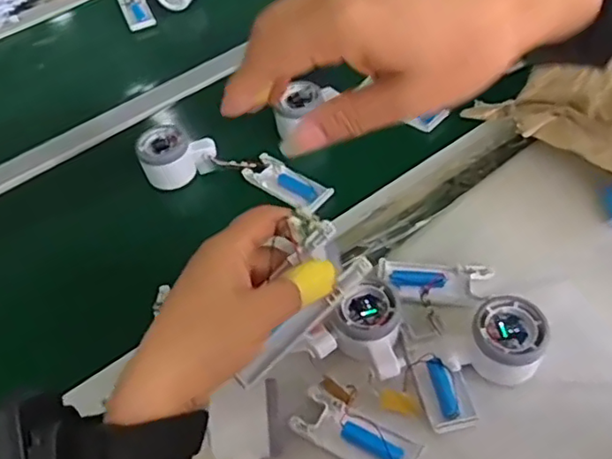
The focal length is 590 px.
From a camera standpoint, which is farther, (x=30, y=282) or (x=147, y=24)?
(x=147, y=24)

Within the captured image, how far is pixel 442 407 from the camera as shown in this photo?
0.472 meters

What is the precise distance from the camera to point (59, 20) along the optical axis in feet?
2.857

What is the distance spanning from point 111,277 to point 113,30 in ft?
1.261

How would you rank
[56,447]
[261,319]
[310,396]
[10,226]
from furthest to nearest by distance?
1. [10,226]
2. [310,396]
3. [261,319]
4. [56,447]

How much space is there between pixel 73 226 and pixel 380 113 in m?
0.671

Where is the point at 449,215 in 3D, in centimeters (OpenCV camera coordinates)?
(17.9, -1.7, 72.7)

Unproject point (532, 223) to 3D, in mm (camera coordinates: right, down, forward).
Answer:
(248, -6, 643)

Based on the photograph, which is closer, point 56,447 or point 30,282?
point 56,447

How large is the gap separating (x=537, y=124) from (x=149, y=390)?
449 mm

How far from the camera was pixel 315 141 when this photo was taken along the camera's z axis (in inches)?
10.85

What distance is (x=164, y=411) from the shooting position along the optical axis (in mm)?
279

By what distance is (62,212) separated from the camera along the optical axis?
32.19 inches

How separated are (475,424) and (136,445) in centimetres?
29.2

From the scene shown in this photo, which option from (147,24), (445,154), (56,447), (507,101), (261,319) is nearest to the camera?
(56,447)

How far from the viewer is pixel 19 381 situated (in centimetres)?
75.7

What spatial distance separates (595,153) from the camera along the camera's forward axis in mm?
543

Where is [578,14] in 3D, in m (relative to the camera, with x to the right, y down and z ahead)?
(0.107, -0.084, 0.230)

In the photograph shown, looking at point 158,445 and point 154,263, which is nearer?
point 158,445

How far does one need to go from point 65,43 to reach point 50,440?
0.764 metres

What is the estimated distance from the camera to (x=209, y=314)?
0.983 ft

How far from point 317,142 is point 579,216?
0.421 m

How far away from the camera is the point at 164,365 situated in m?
0.286
